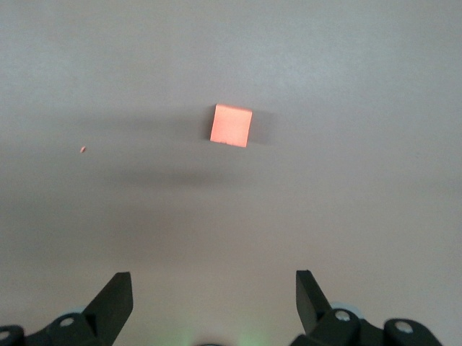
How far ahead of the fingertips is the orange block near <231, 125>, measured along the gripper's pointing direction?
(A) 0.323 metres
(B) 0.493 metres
(A)
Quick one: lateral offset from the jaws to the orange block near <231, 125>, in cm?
right by 1.1 centimetres
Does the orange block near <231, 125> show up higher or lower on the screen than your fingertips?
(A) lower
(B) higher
(B)
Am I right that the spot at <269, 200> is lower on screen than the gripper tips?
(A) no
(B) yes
(A)
